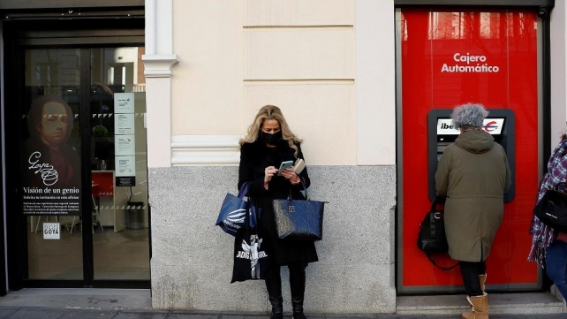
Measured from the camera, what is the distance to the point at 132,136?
5.46 metres

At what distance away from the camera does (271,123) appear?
409cm

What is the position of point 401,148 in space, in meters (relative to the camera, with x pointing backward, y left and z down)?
(-4.89, -1.19, -0.12)

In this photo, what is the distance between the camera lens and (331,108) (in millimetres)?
4657

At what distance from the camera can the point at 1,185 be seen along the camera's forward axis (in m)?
5.25

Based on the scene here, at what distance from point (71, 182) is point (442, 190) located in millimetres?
3909

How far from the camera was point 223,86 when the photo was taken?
473cm

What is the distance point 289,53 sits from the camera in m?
4.68

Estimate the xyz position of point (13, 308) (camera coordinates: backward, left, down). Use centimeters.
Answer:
(-489, 260, 144)

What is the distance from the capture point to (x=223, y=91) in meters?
4.73

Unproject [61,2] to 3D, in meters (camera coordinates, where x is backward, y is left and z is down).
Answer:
(-4.99, 2.21, -1.57)

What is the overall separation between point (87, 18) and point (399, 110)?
3293 mm

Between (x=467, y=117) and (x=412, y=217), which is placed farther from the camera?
(x=412, y=217)

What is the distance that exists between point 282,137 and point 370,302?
71.8 inches

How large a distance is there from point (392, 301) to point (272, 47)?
2.69 m

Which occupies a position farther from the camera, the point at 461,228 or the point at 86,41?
the point at 86,41

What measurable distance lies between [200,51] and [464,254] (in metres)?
3.04

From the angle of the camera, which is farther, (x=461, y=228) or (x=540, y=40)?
(x=540, y=40)

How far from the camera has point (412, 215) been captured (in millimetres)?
4950

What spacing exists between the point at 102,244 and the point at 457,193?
12.6 ft

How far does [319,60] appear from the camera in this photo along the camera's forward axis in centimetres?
466
